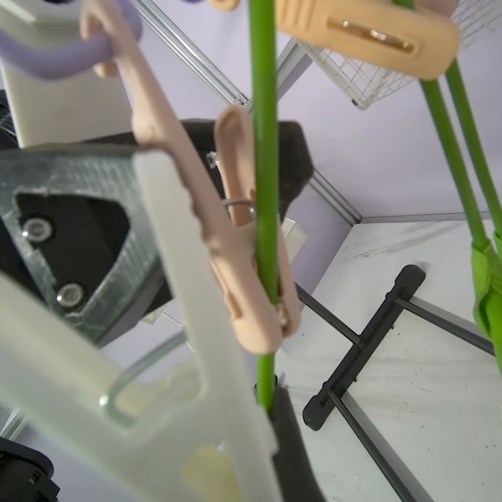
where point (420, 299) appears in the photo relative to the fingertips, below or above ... above
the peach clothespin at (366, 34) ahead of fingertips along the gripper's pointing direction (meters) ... 0.034
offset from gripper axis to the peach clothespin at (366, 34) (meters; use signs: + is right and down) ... +0.028, -0.102
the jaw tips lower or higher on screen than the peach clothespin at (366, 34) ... lower
